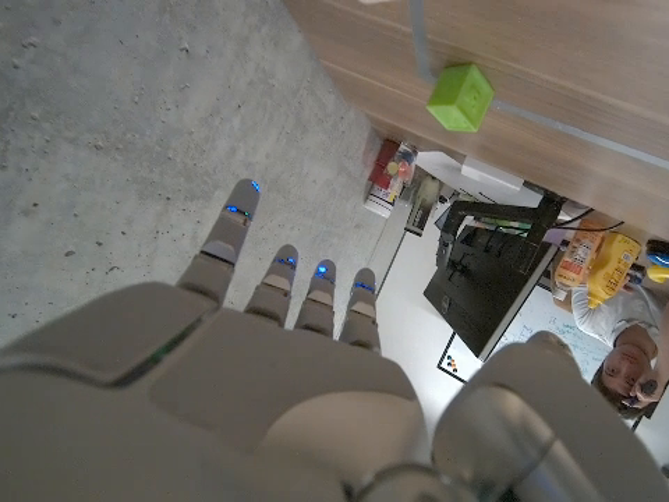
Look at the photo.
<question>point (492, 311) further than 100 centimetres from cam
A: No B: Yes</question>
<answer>A</answer>
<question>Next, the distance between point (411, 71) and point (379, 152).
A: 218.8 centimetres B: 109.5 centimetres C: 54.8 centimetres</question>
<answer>C</answer>
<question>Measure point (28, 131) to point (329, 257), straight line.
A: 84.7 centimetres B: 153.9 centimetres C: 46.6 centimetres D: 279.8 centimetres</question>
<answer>A</answer>
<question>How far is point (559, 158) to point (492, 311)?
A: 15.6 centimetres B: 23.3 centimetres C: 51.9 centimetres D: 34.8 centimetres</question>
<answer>C</answer>
